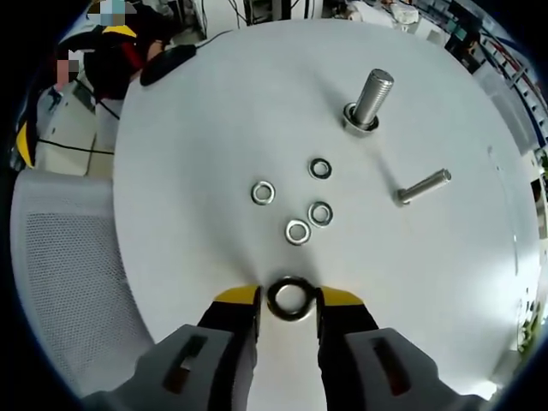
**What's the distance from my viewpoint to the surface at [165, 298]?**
122 millimetres

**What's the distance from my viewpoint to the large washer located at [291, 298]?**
122 millimetres

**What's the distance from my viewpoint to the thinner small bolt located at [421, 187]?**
104 millimetres

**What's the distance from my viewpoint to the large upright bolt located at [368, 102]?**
112 millimetres

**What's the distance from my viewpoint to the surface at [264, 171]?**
144 millimetres

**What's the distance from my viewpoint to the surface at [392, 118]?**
157 millimetres

